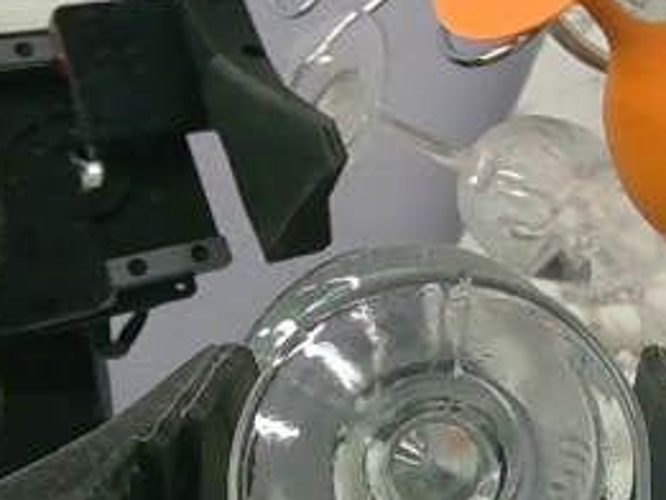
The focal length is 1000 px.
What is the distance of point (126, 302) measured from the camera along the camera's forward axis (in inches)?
12.52

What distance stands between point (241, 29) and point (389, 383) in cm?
22.0

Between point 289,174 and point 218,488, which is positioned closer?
point 218,488

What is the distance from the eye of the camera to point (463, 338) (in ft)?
0.431

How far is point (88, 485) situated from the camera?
0.095 meters

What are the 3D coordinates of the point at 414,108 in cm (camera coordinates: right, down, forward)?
(7.2, -12.2, 86.1)

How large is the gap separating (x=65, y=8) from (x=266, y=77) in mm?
74

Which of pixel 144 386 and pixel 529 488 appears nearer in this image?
pixel 529 488

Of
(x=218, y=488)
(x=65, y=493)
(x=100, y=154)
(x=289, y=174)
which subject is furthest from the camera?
(x=100, y=154)

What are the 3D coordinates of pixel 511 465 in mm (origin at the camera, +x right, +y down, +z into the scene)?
(23, 28, 128)

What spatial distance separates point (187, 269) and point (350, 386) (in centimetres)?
19.9

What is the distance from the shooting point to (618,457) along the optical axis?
127 mm

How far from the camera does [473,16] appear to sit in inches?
11.23

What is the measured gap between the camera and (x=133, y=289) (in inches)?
12.52

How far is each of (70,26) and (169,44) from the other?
31 mm

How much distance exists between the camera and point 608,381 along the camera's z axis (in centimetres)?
12.9

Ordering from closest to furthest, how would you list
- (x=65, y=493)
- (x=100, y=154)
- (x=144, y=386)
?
(x=65, y=493) → (x=100, y=154) → (x=144, y=386)

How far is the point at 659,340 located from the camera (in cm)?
63.2

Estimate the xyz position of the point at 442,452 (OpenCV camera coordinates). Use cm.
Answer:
(1.4, 2.6, 12.9)

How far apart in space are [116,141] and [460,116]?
1.948 ft

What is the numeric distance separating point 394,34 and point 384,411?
0.737m

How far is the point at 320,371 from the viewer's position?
5.19 inches

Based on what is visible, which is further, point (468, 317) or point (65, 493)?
point (468, 317)
